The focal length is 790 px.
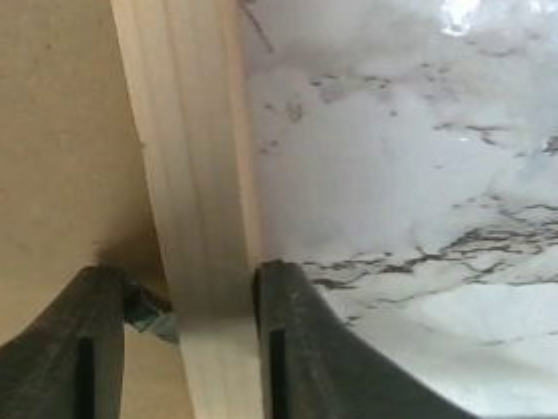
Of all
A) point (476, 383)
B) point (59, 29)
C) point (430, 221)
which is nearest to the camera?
point (59, 29)

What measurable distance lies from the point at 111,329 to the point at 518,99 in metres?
0.077

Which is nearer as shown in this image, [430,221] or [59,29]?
[59,29]

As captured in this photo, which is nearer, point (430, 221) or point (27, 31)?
point (27, 31)

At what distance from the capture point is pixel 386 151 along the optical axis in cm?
14.3

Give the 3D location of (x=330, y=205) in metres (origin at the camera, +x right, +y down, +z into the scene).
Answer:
(0.009, -0.001, 0.150)

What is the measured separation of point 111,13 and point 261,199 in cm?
4.5

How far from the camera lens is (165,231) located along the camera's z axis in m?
0.139

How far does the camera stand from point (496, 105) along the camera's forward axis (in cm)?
13.6

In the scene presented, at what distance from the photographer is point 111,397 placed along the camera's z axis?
0.384ft

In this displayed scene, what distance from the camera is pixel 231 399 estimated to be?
6.35 inches

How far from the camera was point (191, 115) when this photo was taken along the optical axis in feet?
0.415

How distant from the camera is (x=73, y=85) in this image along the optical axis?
5.33 inches

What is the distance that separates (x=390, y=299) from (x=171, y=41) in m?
0.074

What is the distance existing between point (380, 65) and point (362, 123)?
12mm

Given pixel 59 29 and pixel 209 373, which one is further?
pixel 209 373

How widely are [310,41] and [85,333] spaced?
0.060 meters

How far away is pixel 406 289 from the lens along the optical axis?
0.532 ft

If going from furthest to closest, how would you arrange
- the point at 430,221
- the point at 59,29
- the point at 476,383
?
the point at 476,383, the point at 430,221, the point at 59,29

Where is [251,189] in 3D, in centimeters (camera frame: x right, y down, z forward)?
(-0.5, -0.4, 14.2)

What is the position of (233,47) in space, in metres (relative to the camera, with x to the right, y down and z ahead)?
(-0.007, -0.026, 0.126)

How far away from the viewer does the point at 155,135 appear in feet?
0.424
